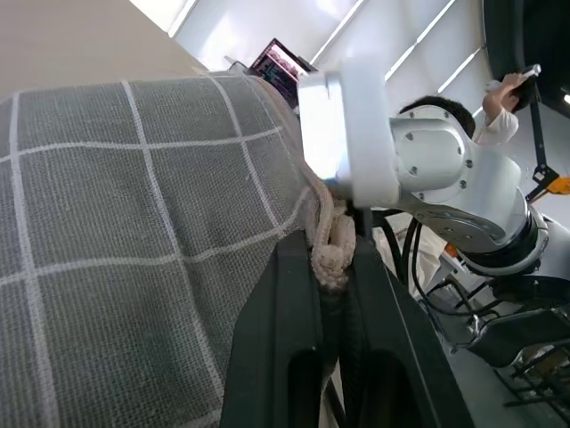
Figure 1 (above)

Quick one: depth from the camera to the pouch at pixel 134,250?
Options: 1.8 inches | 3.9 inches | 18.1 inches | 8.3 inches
3.9 inches
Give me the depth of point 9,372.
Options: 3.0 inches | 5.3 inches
3.0 inches
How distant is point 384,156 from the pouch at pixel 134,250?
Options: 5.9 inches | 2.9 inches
2.9 inches
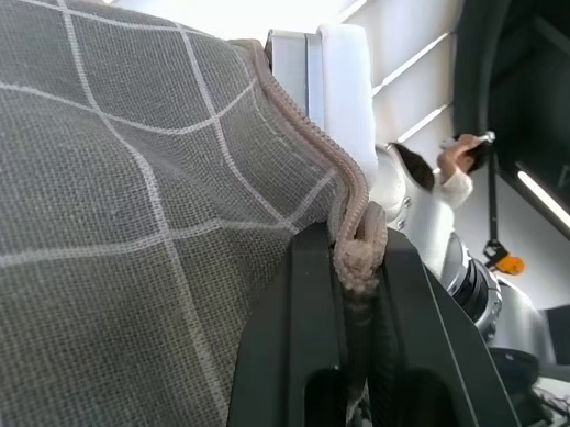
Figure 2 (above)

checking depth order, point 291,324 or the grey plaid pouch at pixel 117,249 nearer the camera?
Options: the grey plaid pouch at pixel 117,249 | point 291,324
point 291,324
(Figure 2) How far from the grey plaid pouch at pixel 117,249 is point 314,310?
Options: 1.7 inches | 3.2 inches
1.7 inches
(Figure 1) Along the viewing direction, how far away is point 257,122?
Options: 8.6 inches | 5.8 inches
5.8 inches
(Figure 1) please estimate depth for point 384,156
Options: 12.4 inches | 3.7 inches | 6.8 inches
3.7 inches
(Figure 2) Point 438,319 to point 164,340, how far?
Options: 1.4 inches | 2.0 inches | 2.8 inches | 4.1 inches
2.0 inches
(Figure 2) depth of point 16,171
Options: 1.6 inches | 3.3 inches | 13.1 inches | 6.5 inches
3.3 inches
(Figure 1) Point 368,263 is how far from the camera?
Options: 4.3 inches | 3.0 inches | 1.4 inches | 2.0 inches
3.0 inches
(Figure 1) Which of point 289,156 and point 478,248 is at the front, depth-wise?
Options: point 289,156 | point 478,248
point 289,156
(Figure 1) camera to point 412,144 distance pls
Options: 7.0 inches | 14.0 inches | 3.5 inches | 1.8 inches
7.0 inches
